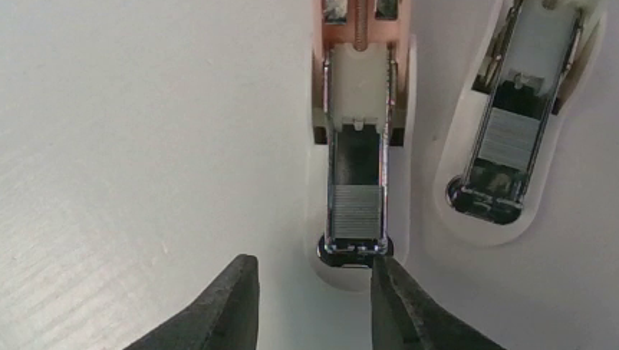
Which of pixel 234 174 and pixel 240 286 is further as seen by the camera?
pixel 234 174

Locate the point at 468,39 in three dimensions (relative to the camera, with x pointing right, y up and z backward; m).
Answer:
(0.045, 0.038, -0.173)

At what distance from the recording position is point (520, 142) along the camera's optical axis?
0.486 ft

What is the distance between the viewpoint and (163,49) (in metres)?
0.179

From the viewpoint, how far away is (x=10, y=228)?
17.4 centimetres

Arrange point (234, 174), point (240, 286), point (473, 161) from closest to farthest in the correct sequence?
point (240, 286), point (473, 161), point (234, 174)

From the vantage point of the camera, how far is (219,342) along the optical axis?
93mm

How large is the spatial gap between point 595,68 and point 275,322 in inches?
4.38

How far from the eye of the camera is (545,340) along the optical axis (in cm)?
15.6

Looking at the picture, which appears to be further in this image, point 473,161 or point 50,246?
point 50,246

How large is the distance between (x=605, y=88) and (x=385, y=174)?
0.222 feet

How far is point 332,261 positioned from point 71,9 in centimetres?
10.8

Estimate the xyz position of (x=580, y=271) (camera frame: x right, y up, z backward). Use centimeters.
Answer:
(7.1, -2.5, -15.9)

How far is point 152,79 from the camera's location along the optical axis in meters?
0.178

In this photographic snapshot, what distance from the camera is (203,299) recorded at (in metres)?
0.112

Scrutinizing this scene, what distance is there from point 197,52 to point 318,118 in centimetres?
4.5

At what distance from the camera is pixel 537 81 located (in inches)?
5.90

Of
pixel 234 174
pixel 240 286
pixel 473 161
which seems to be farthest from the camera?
pixel 234 174

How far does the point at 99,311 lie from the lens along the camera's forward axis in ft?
0.549

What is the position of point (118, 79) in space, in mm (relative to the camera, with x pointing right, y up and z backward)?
(-55, 27, -179)

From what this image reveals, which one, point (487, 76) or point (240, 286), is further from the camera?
point (487, 76)

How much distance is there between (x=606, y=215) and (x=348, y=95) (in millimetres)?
76

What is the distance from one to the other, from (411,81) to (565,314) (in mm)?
74
